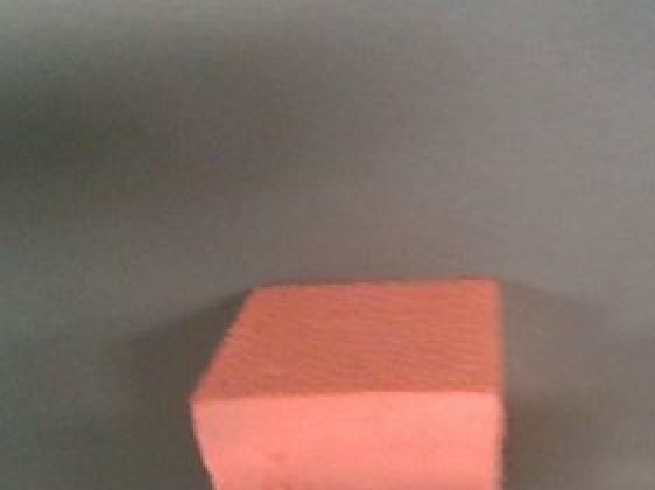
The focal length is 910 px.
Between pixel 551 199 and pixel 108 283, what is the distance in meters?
0.112

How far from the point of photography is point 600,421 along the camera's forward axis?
23.1 cm

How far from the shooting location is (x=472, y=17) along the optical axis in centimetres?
20.3

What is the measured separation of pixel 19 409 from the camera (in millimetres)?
254

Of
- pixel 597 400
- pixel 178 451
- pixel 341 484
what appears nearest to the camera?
pixel 341 484

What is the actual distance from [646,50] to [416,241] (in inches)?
2.77

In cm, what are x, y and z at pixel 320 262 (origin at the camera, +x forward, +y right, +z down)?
(22.7, -0.1, 0.5)

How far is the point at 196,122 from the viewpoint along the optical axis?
220 mm

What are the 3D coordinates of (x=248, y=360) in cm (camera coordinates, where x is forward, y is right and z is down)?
(19.0, -1.6, 2.4)

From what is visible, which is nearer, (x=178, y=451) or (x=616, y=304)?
(x=616, y=304)

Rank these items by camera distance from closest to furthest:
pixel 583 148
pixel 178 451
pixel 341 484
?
pixel 341 484 → pixel 583 148 → pixel 178 451

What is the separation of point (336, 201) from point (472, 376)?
0.066m

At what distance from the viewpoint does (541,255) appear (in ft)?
0.718

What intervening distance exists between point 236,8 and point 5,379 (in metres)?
0.115

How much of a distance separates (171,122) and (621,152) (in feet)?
0.347

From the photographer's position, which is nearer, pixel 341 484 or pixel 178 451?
pixel 341 484

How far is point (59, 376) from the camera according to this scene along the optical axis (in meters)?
0.248

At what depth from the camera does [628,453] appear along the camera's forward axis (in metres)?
0.233

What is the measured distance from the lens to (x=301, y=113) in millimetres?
216

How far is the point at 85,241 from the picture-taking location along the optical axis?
234mm

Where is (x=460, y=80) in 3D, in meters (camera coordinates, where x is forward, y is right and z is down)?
(0.208, 0.031, -0.038)

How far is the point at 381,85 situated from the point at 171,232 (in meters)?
0.063

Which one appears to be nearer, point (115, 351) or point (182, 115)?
point (182, 115)
